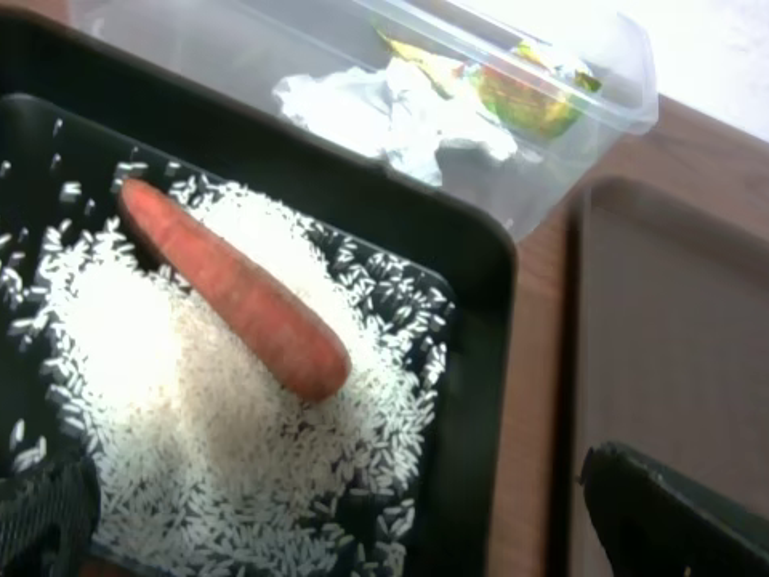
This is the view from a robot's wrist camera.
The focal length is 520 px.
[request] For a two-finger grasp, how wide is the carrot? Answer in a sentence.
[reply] It's about 0.9 in across.
